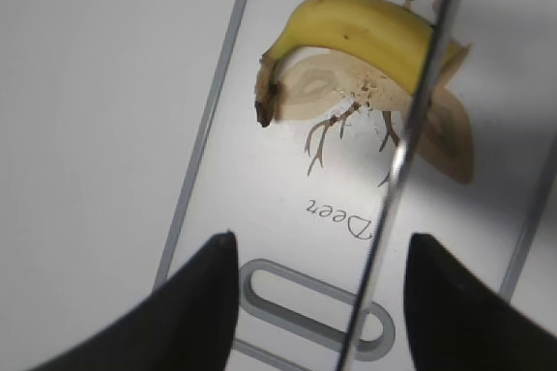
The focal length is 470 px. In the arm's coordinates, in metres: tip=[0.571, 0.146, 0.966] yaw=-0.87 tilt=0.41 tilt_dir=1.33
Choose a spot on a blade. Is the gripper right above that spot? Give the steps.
Blade: pixel (402, 167)
Where the gripper would land: (388, 185)
Offset right in the picture ≈ 0.008 m
Offset up in the picture ≈ 0.011 m
Picture right, in the arm's axes = (cos(yaw), sin(yaw)) = (cos(-0.87), sin(-0.87)) = (0.645, -0.764)
Picture up, in the arm's axes = (-sin(yaw), cos(yaw)) = (0.764, 0.645)
Move = offset right · picture right + offset up · picture up = 0.008 · (0.645, -0.764) + 0.011 · (0.764, 0.645) = (0.014, 0.001) m
New position = tip + move = (0.571, 0.146) + (0.014, 0.001) = (0.585, 0.147) m
Distance to move = √(0.014² + 0.001²) = 0.014 m
Lined up (within 0.02 m)? 0.014 < 0.02, so yes
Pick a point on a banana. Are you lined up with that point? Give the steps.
Banana: pixel (364, 26)
Where the gripper would land: (388, 185)
Offset right in the picture ≈ -0.013 m
Offset up in the picture ≈ 0.095 m
Picture right, in the arm's axes = (cos(yaw), sin(yaw)) = (cos(-0.87), sin(-0.87)) = (0.645, -0.764)
Picture up, in the arm's axes = (-sin(yaw), cos(yaw)) = (0.764, 0.645)
Move = offset right · picture right + offset up · picture up = -0.013 · (0.645, -0.764) + 0.095 · (0.764, 0.645) = (0.064, 0.071) m
New position = tip + move = (0.571, 0.146) + (0.064, 0.071) = (0.635, 0.217) m
Distance to move = √(0.064² + 0.071²) = 0.096 m
Lined up (within 0.02 m)? 0.096 ≥ 0.02, so no
